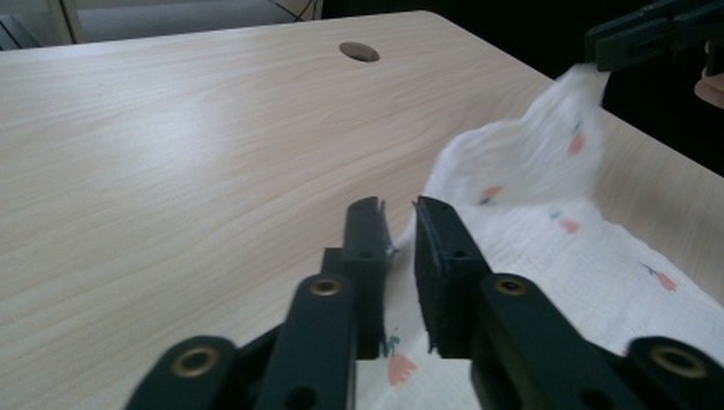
Point (200, 130) appears at a camera distance of 272 millimeters.
The camera's distance to point (615, 229) is greater than its distance to point (128, 164) by 76 millimeters.
From the lens, point (683, 36) is about 241 millimeters away.
